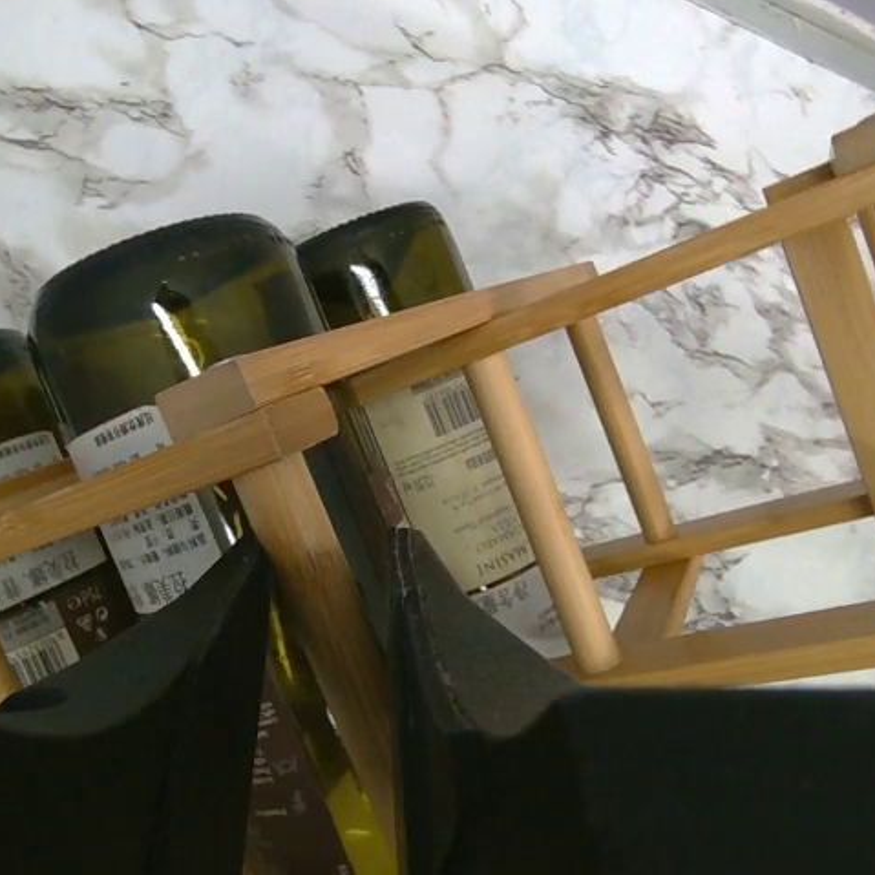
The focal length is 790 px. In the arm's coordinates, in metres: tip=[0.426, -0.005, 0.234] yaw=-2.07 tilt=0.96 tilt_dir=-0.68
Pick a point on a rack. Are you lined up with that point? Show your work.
Rack: at (260, 408)
Spot straight below the gripper: (328, 546)
Error right in the picture ≈ -0.015 m
Error up in the picture ≈ 0.024 m
Picture right, in the arm's axes = (cos(yaw), sin(yaw)) = (cos(-2.07), sin(-2.07)) = (-0.479, -0.878)
Picture up, in the arm's axes = (-sin(yaw), cos(yaw)) = (0.878, -0.479)
Move = error right × picture right + error up × picture up = -0.015 × (-0.479, -0.878) + 0.024 × (0.878, -0.479) = (0.028, 0.002) m
Goal = tip + move = (0.426, -0.005) + (0.028, 0.002) = (0.454, -0.003) m
Length of the move = √(0.028² + 0.002²) = 0.028 m
Lined up (within 0.02 m)? 0.028 ≥ 0.02, so no
